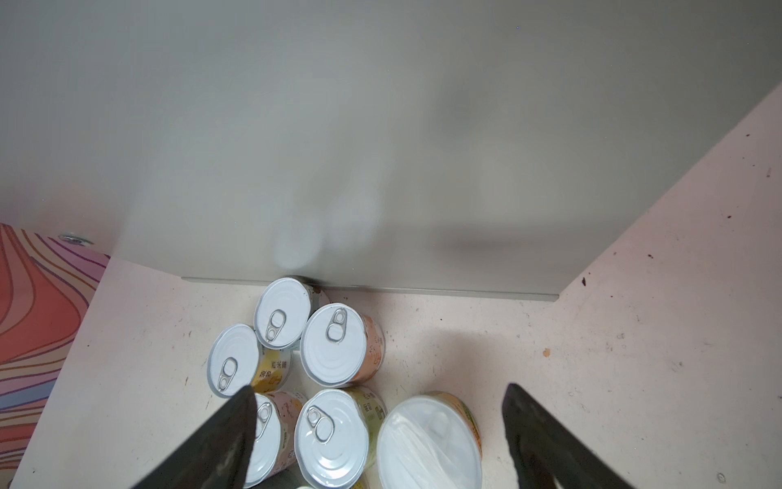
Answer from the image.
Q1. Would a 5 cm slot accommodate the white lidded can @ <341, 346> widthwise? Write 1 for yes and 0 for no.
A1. 0

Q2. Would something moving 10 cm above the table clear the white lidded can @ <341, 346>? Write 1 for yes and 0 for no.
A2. 1

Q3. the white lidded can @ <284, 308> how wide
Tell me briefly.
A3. My estimate is 8 cm.

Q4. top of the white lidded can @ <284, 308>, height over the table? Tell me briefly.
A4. It reaches 6 cm.

